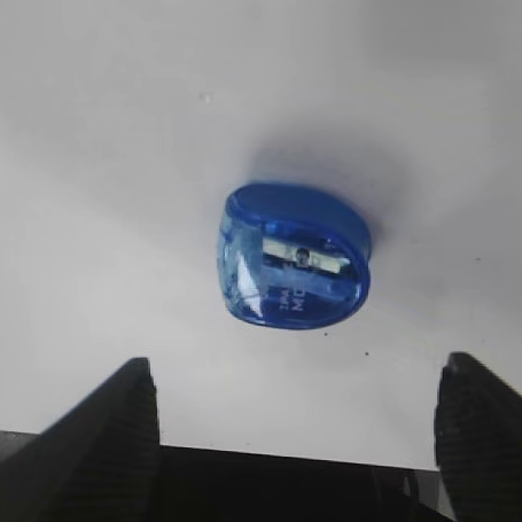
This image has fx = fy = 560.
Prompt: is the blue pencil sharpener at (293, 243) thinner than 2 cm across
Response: no

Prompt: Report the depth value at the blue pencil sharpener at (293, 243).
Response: 138 mm or so.

